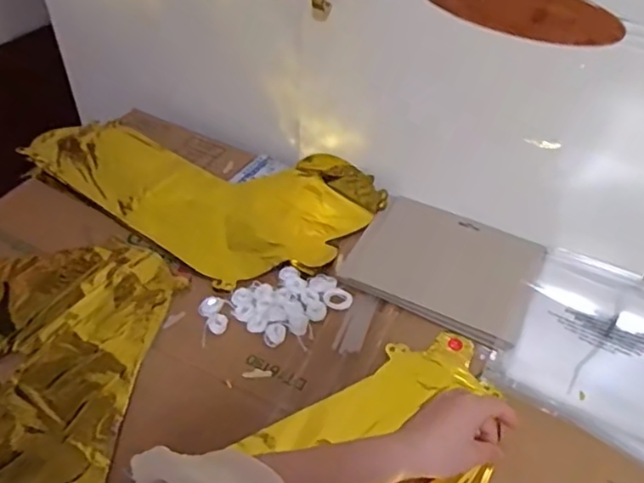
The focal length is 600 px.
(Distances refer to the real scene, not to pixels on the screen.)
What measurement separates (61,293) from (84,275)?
0.030 meters

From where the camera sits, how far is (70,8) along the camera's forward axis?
39.35 inches

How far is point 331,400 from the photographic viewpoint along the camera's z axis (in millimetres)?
559

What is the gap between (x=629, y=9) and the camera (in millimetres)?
630

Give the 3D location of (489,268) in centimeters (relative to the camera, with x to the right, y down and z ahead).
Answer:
(19.7, 3.2, 68.8)

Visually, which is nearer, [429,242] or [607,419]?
[607,419]

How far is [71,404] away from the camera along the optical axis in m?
0.542

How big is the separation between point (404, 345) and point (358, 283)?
0.095 m

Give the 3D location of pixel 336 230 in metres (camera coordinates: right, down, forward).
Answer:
(0.017, -0.013, 0.720)

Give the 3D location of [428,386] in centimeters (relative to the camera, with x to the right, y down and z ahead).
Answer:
(10.3, 14.0, 56.2)

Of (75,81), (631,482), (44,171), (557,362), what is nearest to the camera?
(631,482)

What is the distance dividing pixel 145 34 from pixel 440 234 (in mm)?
634

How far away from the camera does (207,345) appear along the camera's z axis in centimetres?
59.6

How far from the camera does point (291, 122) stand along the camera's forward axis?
0.783 metres

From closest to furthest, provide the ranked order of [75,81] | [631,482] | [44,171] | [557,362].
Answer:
1. [631,482]
2. [557,362]
3. [44,171]
4. [75,81]

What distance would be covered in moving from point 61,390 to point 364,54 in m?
0.475

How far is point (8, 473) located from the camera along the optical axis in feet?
1.644

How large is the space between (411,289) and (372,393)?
148 mm

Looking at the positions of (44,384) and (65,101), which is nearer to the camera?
(44,384)

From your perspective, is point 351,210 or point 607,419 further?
point 351,210

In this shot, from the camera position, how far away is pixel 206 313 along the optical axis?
616mm

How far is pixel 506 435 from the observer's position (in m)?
0.530

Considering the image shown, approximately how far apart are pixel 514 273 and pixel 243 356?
0.324 m
